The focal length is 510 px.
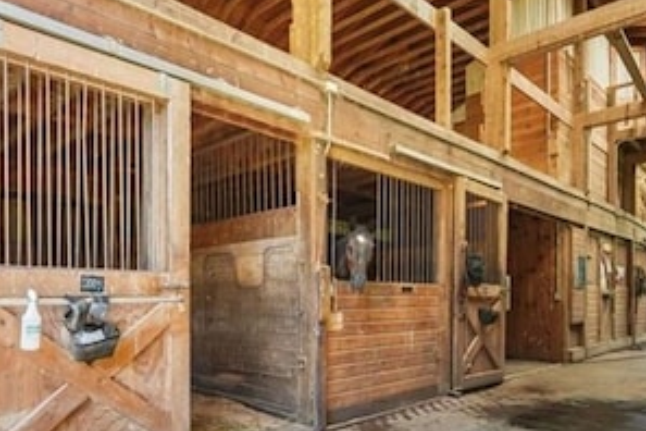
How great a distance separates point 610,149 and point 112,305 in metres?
11.1

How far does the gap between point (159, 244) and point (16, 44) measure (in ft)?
4.38

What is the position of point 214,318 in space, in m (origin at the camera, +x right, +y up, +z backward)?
(-1.16, -1.10, -5.15)

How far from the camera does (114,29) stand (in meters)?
3.19

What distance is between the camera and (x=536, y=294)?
9.16 meters

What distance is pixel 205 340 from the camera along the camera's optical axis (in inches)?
205

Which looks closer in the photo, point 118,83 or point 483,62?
point 118,83

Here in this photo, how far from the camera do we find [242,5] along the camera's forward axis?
7397 millimetres

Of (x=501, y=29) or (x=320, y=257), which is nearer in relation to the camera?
(x=320, y=257)

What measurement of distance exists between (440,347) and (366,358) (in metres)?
1.32

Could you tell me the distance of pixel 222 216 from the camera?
5.73 metres

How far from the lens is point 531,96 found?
342 inches

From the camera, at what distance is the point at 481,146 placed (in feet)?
21.8

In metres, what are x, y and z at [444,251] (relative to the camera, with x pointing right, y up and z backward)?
(1.33, -0.46, -5.94)

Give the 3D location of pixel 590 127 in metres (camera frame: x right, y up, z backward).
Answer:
(4.64, 1.43, -9.90)

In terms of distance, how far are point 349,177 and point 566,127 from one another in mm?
4652

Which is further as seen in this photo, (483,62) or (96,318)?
(483,62)

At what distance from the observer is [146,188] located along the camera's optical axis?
3352 millimetres

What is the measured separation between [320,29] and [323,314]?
94.9 inches

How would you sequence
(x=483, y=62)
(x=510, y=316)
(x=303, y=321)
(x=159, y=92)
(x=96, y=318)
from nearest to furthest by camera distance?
(x=96, y=318)
(x=159, y=92)
(x=303, y=321)
(x=483, y=62)
(x=510, y=316)

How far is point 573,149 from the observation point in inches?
386

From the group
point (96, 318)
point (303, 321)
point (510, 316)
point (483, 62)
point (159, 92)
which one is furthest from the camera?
point (510, 316)

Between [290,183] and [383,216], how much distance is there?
4.41 ft
